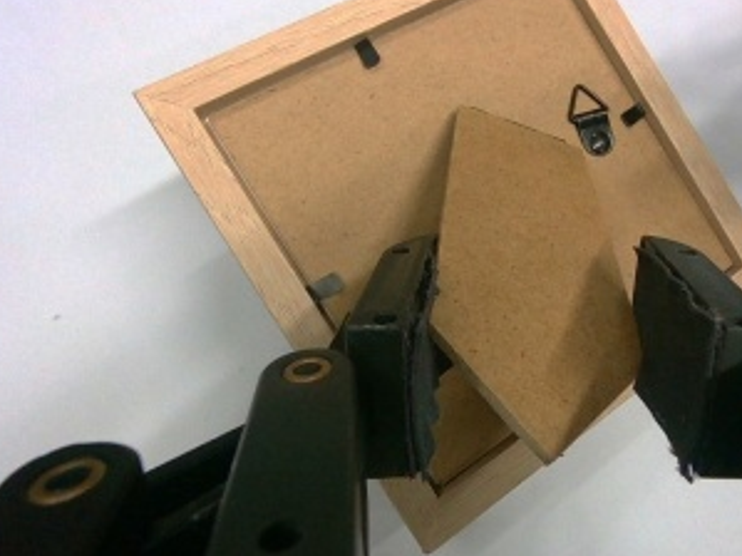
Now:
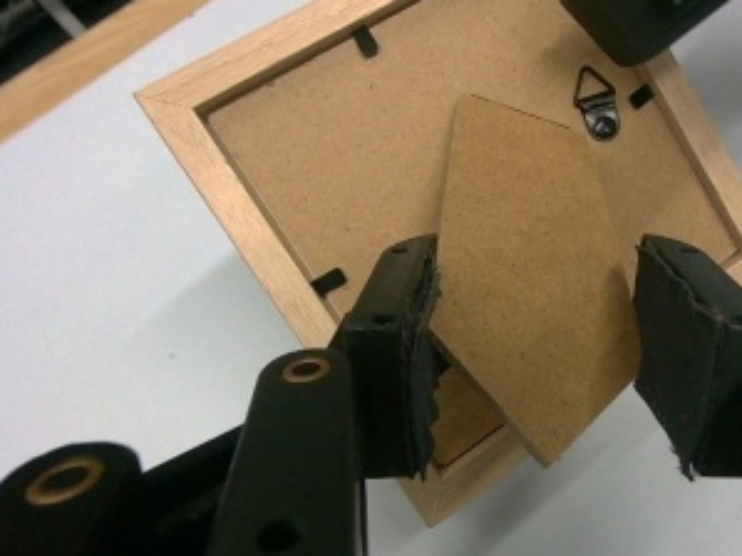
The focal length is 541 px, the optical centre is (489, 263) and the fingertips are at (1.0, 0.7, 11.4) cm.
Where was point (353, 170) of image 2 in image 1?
[352, 175]
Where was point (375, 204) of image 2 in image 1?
[374, 210]
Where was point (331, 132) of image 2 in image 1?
[331, 138]
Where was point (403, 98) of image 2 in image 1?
[403, 108]
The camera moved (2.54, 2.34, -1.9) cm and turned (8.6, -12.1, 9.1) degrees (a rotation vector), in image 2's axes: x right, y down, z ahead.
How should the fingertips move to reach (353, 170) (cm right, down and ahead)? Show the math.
Same point in image 1: (352, 175)
Lens distortion: small
Corrected for the turn = (352, 175) rotated by (-8.6, 12.1, -9.1) degrees = (464, 271)
Parallax in x = 464 - 353 = 111 px
Pixels from centre = 464 - 489 = -25 px
Depth = (focal length × move right - pixels from centre × move ahead) / parallax = (541 × 2.54 - (-25) × (-1.9)) / 111 = (1374.14 - 47.5) / 111 = 1326.64 / 111 = 12.0 cm
Right of the camera = (x - centre x) × depth / focal length = (353 - 489) × 12.0 / 541 = -3.0 cm
Down from the camera = (y - centre y) × depth / focal length = (170 - 263) × 12.0 / 541 = -2.1 cm
From the fingertips = (right, down, depth) - fingertips = (-3.0, -2.1, 12.0) - (1.0, 0.7, 11.4) = (-4.0, -2.8, 0.6) cm
Would the fingertips close on that exact spot? no
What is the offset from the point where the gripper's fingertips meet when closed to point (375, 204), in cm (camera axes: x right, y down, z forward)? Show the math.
Same point in image 1: (374, 210)
Lens distortion: small
Corrected for the turn = (374, 210) rotated by (-8.6, 12.1, -9.1) degrees = (489, 301)
Parallax in x = 489 - 375 = 114 px
Pixels from centre = 489 - 489 = 0 px
Depth = (focal length × move right - pixels from centre × move ahead) / parallax = (541 × 2.54 - 0 × (-1.9)) / 114 = (1374.14 - 0) / 114 = 1374.14 / 114 = 12.1 cm
Right of the camera = (x - centre x) × depth / focal length = (375 - 489) × 12.1 / 541 = -2.5 cm
Down from the camera = (y - centre y) × depth / focal length = (204 - 263) × 12.1 / 541 = -1.3 cm
From the fingertips = (right, down, depth) - fingertips = (-2.5, -1.3, 12.1) - (1.0, 0.7, 11.4) = (-3.5, -2.0, 0.7) cm
Would the fingertips close on that exact spot? maybe
